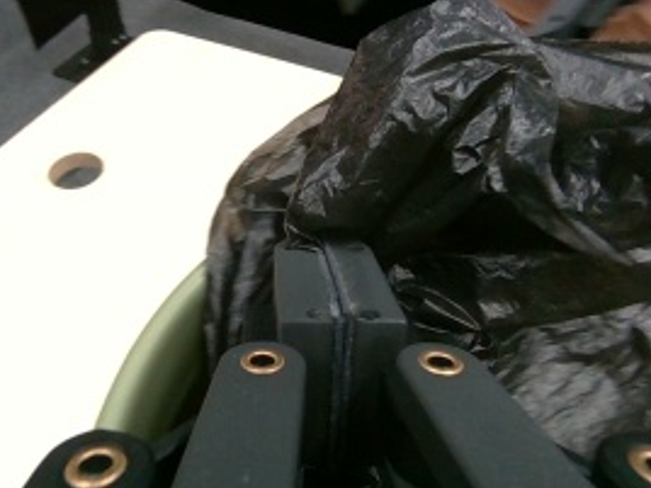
<question>From the bag at column 487, row 193, how far is point column 380, row 396?</question>
<answer>4.8 centimetres</answer>
<question>How do point column 511, row 71 and point column 380, row 396 compare, which is closer to the camera?</question>
<answer>Point column 380, row 396</answer>
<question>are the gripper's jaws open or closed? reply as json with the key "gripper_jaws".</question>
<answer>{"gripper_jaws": "closed"}</answer>
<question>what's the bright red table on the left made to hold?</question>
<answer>the table on the left isn't red, it's white or cream.</answer>
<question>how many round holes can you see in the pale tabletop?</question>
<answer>just one</answer>
